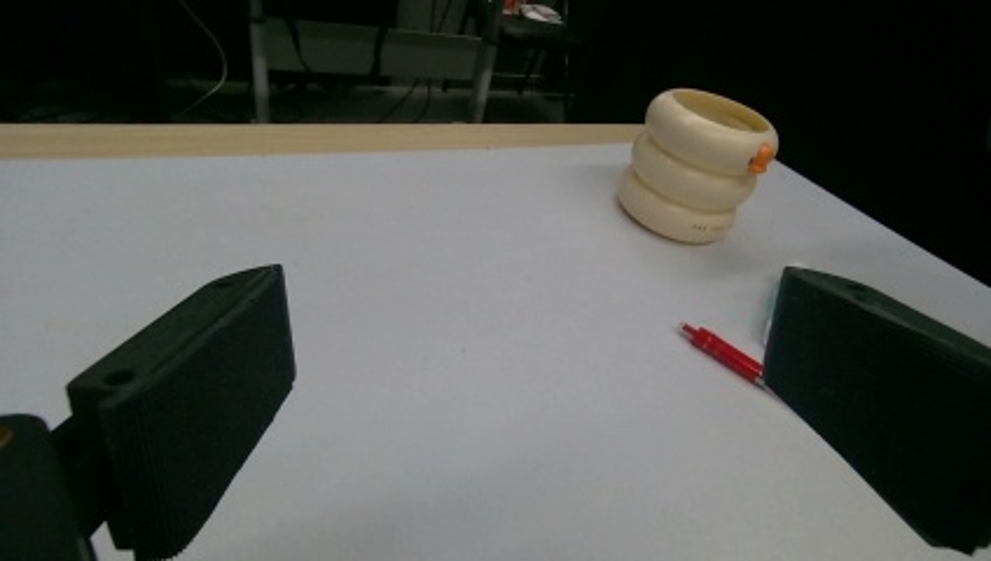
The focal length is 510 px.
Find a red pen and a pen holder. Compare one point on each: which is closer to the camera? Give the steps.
Red pen: pixel (730, 356), depth ≈ 31.1 cm
Pen holder: pixel (707, 141), depth ≈ 36.7 cm
Comparison: 31.1 < 36.7
Closer to the camera: red pen
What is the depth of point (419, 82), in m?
2.130
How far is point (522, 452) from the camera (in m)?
0.236
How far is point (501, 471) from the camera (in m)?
0.227
